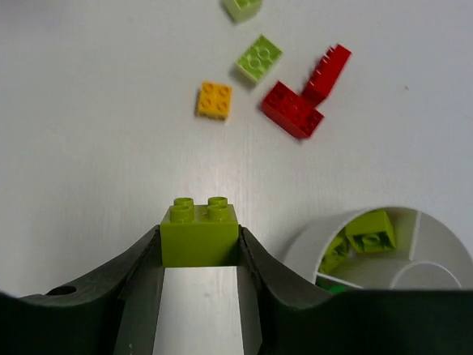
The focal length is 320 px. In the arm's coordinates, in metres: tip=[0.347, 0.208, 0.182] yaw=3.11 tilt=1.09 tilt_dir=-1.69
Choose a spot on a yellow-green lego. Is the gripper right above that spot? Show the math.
Yellow-green lego: pixel (199, 234)
Spot straight below the gripper: (201, 234)
Error right in the picture: about -0.003 m
Error up in the picture: about -0.002 m
Picture right, in the arm's axes = (cos(yaw), sin(yaw)) = (cos(3.11), sin(3.11)) = (-1.000, 0.032)
Picture up, in the arm's axes = (-sin(yaw), cos(yaw)) = (-0.032, -1.000)
Move = error right * picture right + error up * picture up = -0.003 * (-1.000, 0.032) + (-0.002) * (-0.032, -1.000) = (0.003, 0.002) m
Goal = tip + move = (0.347, 0.208) + (0.003, 0.002) = (0.350, 0.210) m
Length of the move = sqrt(0.003^2 + 0.002^2) = 0.004 m
Lined up (within 0.02 m)? 0.004 < 0.02, so yes
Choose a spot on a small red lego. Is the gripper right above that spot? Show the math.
Small red lego: pixel (287, 109)
Spot straight below the gripper: (201, 234)
Error right in the picture: about 0.105 m
Error up in the picture: about 0.143 m
Picture right, in the arm's axes = (cos(yaw), sin(yaw)) = (cos(3.11), sin(3.11)) = (-1.000, 0.032)
Picture up, in the arm's axes = (-sin(yaw), cos(yaw)) = (-0.032, -1.000)
Move = error right * picture right + error up * picture up = 0.105 * (-1.000, 0.032) + 0.143 * (-0.032, -1.000) = (-0.110, -0.140) m
Goal = tip + move = (0.347, 0.208) + (-0.110, -0.140) = (0.237, 0.068) m
Length of the move = sqrt((-0.110)^2 + (-0.140)^2) = 0.178 m
Lined up (within 0.02 m)? 0.178 >= 0.02, so no
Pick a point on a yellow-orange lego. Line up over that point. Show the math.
Yellow-orange lego: pixel (213, 105)
Spot straight below the gripper: (201, 234)
Error right in the picture: about 0.028 m
Error up in the picture: about 0.140 m
Picture right, in the arm's axes = (cos(yaw), sin(yaw)) = (cos(3.11), sin(3.11)) = (-1.000, 0.032)
Picture up, in the arm's axes = (-sin(yaw), cos(yaw)) = (-0.032, -1.000)
Move = error right * picture right + error up * picture up = 0.028 * (-1.000, 0.032) + 0.140 * (-0.032, -1.000) = (-0.032, -0.139) m
Goal = tip + move = (0.347, 0.208) + (-0.032, -0.139) = (0.315, 0.069) m
Length of the move = sqrt((-0.032)^2 + (-0.139)^2) = 0.143 m
Already lined up (within 0.02 m)? 0.143 >= 0.02, so no
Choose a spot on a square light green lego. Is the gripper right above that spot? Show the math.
Square light green lego: pixel (260, 57)
Spot straight below the gripper: (201, 234)
Error right in the picture: about 0.076 m
Error up in the picture: about 0.197 m
Picture right, in the arm's axes = (cos(yaw), sin(yaw)) = (cos(3.11), sin(3.11)) = (-1.000, 0.032)
Picture up, in the arm's axes = (-sin(yaw), cos(yaw)) = (-0.032, -1.000)
Move = error right * picture right + error up * picture up = 0.076 * (-1.000, 0.032) + 0.197 * (-0.032, -1.000) = (-0.082, -0.195) m
Goal = tip + move = (0.347, 0.208) + (-0.082, -0.195) = (0.265, 0.013) m
Length of the move = sqrt((-0.082)^2 + (-0.195)^2) = 0.212 m
Lined up (within 0.02 m)? 0.212 >= 0.02, so no
